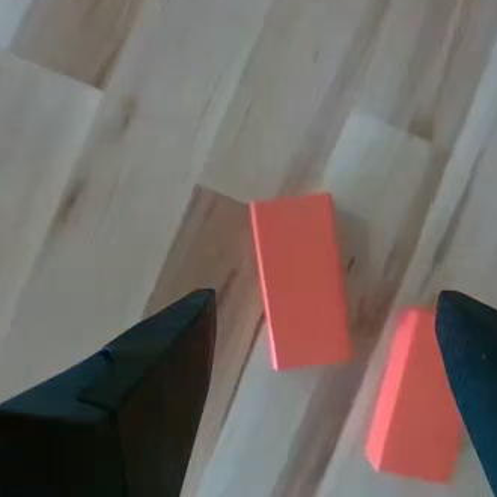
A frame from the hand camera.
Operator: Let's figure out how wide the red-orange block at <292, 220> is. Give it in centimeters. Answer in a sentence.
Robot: The red-orange block at <292, 220> has a width of 2.9 centimeters.
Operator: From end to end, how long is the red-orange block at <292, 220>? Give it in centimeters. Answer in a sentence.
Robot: The overall length of the red-orange block at <292, 220> works out to 6.0 centimeters.
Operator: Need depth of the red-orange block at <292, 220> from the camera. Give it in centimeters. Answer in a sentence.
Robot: The photo places the red-orange block at <292, 220> at a depth of 17.2 centimeters.
